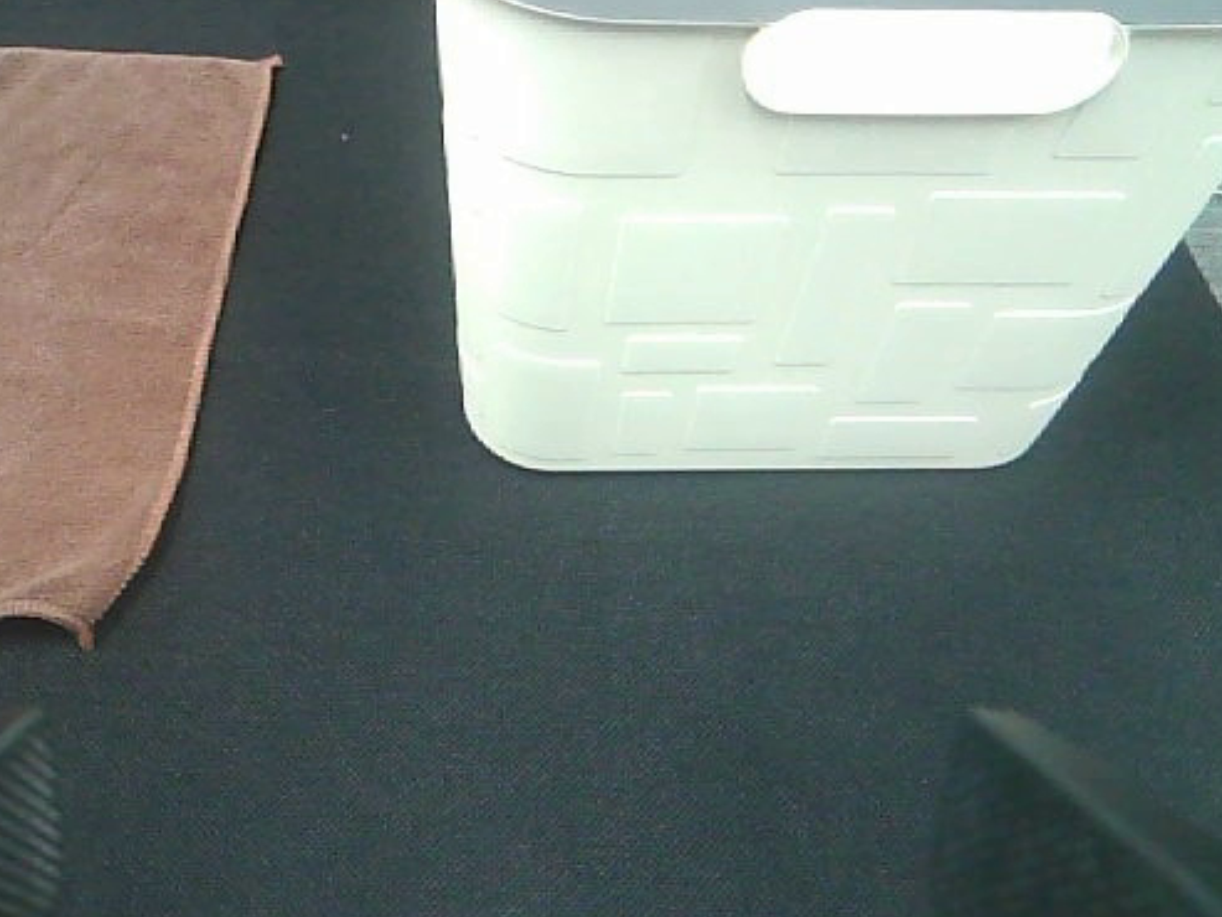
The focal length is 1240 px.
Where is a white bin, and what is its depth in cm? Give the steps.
Location: (821, 251)
Edges: (449, 198), (1208, 198)
Span in pixels = 1208 - 449 = 759 px
Actual span ~ 20.8 cm
Depth = focal length * actual span / span in pixels = 1240 * 20.8 / 759 = 34.0 cm
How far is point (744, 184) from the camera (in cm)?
33.0
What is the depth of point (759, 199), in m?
0.335
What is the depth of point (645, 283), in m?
0.362
